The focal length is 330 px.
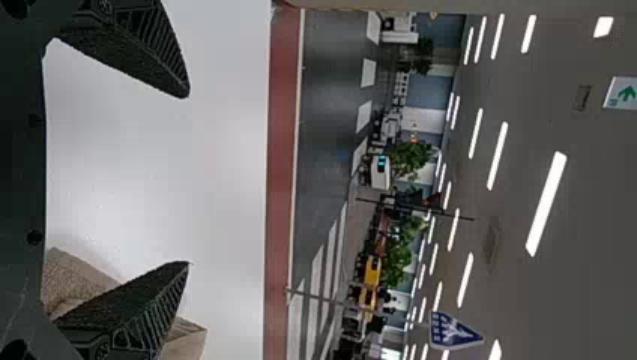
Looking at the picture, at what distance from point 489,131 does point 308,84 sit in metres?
5.060

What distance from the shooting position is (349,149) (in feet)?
20.602

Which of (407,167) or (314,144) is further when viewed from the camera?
(407,167)

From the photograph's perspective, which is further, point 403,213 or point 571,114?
point 403,213

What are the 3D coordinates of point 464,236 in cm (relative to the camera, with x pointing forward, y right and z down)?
(753.7, 340.1, 134.1)

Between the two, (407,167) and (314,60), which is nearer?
(314,60)

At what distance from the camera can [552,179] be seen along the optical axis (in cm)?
364.2

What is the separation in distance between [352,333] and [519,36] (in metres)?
7.607

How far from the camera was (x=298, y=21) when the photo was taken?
2.949 m

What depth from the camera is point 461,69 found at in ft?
40.318

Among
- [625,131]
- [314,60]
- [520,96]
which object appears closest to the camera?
[625,131]

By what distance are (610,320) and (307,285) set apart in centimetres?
331.9

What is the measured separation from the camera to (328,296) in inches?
249.71

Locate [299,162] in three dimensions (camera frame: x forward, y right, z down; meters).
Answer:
(3.630, -0.211, -0.178)

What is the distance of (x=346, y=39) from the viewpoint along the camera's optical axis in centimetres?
482.9

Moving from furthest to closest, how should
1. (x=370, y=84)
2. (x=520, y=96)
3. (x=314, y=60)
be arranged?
(x=370, y=84), (x=520, y=96), (x=314, y=60)

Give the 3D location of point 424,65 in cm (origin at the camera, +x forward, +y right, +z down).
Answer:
(1385.2, 451.7, -486.0)

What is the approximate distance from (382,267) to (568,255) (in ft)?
25.858

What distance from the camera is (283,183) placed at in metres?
3.284

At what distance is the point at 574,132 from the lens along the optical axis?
3.362 metres

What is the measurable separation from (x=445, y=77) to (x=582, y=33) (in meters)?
11.300

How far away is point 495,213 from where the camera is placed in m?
5.644

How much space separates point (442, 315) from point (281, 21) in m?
3.188
